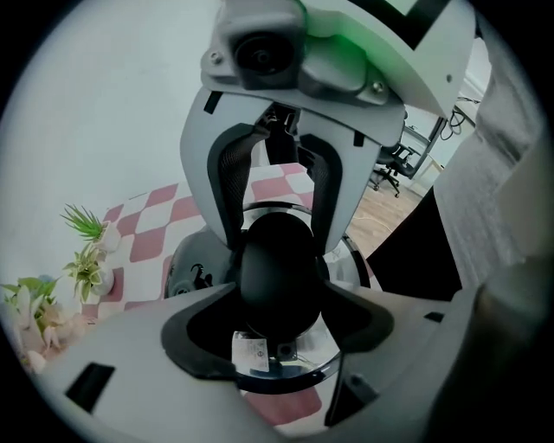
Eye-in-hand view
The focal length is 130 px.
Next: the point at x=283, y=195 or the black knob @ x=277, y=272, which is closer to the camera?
black knob @ x=277, y=272
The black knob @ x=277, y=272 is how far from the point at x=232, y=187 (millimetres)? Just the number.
73
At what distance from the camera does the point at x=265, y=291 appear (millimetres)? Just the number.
92
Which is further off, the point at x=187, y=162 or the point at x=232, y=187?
point at x=232, y=187
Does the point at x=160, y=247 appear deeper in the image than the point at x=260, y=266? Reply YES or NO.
YES
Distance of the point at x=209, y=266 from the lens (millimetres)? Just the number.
120
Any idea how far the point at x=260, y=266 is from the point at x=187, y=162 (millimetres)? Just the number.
90
